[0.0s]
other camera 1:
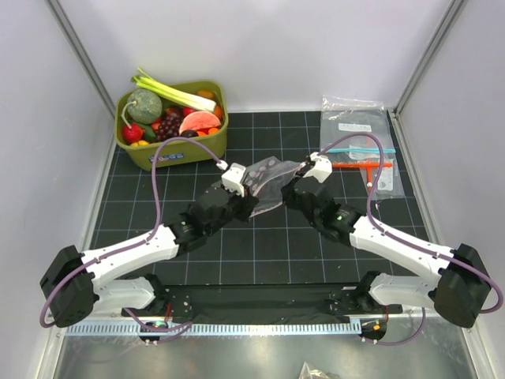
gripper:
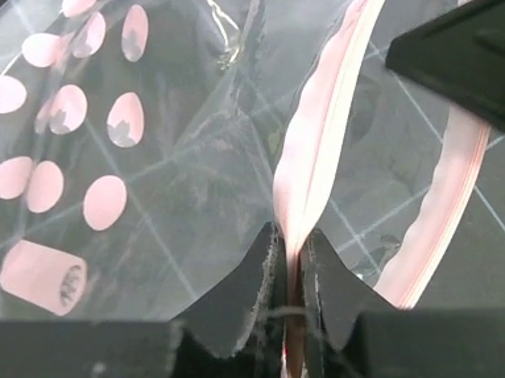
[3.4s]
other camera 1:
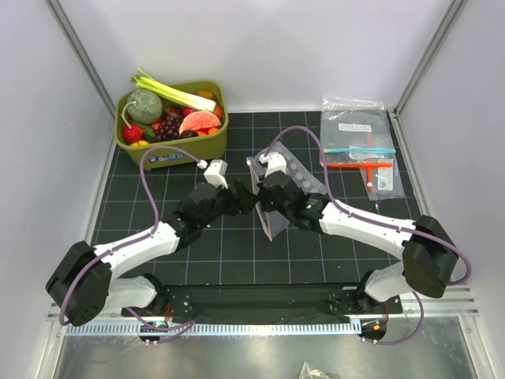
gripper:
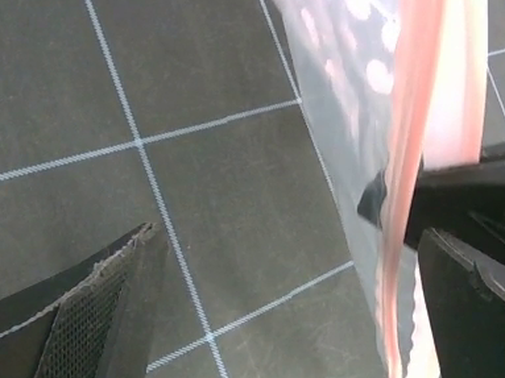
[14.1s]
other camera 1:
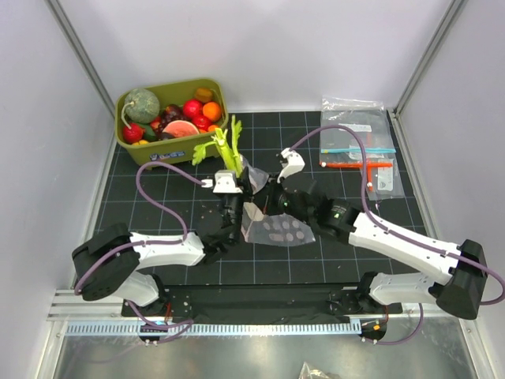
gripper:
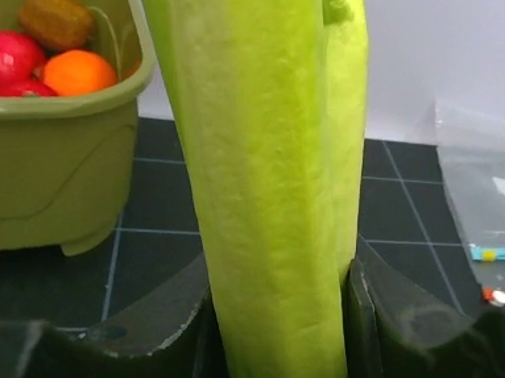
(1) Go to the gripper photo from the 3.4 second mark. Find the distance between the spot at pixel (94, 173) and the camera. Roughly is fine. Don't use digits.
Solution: Twenty-six centimetres
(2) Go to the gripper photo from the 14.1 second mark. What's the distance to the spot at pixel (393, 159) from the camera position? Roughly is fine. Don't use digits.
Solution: Sixty-five centimetres
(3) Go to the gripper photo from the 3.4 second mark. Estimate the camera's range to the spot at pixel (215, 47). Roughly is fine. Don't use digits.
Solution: Thirty-one centimetres
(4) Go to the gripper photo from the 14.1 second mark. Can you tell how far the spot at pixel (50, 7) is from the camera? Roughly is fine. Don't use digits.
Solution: Fifty-one centimetres
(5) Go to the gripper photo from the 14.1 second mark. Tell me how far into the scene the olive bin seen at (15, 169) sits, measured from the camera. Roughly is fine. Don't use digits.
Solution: Thirty-seven centimetres
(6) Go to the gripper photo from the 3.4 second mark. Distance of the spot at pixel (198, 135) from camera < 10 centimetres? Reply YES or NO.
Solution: NO
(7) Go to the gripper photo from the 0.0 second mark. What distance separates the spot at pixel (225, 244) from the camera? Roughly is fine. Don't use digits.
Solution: Thirty-one centimetres
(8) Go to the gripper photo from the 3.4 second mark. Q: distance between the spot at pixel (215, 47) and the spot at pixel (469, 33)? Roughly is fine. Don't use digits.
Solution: Twenty-one centimetres
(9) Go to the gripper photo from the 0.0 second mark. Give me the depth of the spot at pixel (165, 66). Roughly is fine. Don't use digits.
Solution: Thirty-five centimetres
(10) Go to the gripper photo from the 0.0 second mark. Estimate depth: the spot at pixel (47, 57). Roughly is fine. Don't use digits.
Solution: Thirty-three centimetres
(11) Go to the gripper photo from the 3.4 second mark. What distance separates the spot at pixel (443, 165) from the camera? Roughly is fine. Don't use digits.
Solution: Fourteen centimetres
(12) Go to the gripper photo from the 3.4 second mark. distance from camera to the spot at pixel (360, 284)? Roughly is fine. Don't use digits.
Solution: Thirty-two centimetres
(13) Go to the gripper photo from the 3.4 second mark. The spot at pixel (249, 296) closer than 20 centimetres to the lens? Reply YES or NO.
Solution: NO
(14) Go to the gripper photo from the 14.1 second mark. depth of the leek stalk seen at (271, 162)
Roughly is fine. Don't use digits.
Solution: Seven centimetres
